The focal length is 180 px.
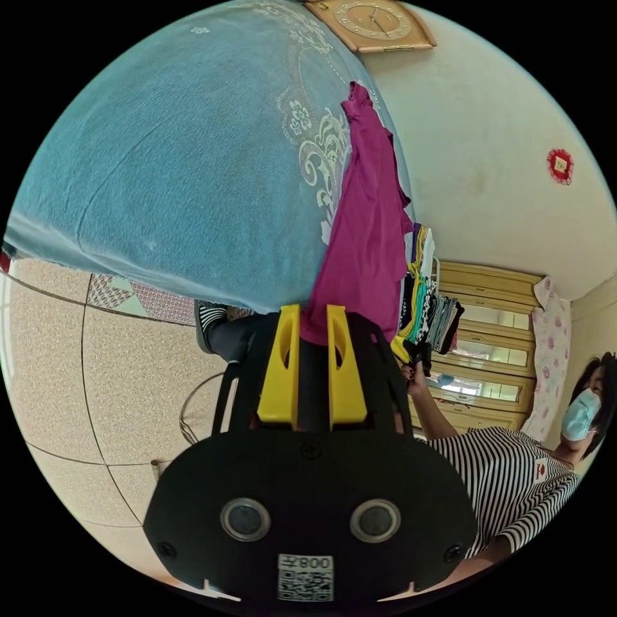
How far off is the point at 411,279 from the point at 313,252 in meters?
0.918

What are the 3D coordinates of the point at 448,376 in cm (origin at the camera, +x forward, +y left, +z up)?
(166.4, -160.2, -73.8)

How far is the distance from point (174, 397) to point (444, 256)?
2.758 metres

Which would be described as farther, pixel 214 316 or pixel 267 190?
pixel 214 316

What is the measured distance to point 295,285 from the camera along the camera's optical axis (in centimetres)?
20.1

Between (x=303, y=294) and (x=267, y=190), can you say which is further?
(x=303, y=294)

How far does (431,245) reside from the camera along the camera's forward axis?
1.338m

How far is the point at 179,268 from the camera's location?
111mm

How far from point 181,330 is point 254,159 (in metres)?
0.728

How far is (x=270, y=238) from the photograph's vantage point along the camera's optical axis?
0.497 feet

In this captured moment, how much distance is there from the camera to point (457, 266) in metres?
1.769

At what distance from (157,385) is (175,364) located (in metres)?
0.126

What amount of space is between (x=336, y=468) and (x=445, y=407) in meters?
2.442

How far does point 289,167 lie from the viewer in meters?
0.148

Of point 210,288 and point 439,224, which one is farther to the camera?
point 439,224

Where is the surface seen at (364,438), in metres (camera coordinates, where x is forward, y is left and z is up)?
(0.049, -0.017, -0.041)

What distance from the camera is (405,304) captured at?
3.041 feet

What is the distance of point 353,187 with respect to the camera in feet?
0.833

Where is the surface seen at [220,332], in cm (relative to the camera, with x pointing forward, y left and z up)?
(52.8, 29.1, -6.0)

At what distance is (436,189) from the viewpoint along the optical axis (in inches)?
37.24

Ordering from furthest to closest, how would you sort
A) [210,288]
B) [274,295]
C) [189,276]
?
[274,295] → [210,288] → [189,276]

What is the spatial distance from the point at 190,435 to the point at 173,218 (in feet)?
3.239

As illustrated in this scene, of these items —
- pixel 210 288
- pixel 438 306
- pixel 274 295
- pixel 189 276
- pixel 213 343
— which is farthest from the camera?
pixel 438 306
